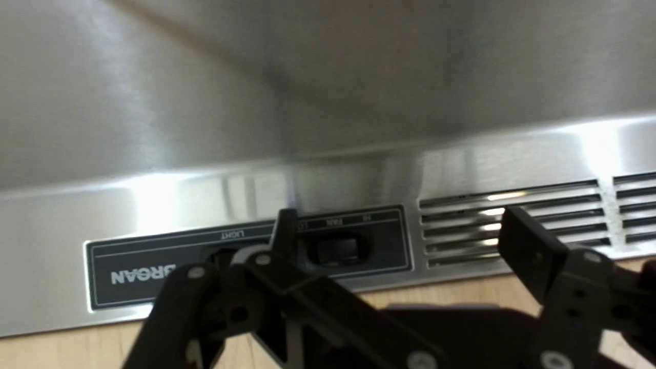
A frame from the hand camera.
Input: What's the depth to the fan switch located at (336, 250)?
Output: 165 mm
Input: what is the distance from camera to pixel (488, 90) minus the distance to pixel (44, 86)
Output: 27 mm
Input: please estimate depth for pixel (250, 164)
Output: 169 mm
Input: Is the distance from the camera to pixel (165, 201) smaller than the distance from the camera to pixel (88, 82)?
Output: no
Input: I want the depth gap: how far behind pixel (62, 109) is pixel (74, 290)?
Output: 45 mm
